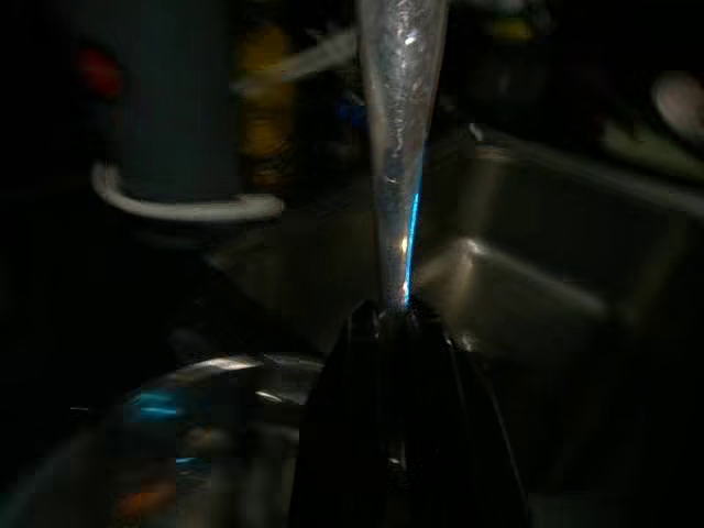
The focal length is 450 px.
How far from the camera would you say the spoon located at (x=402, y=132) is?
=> 8.8 cm.
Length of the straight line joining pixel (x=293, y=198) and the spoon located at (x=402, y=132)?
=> 41.6 cm.
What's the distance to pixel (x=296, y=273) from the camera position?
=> 46.9 cm.
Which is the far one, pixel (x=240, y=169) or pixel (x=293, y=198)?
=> Pixel (x=293, y=198).
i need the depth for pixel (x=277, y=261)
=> 44.6 cm.
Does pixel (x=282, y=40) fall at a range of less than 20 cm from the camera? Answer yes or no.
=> No.
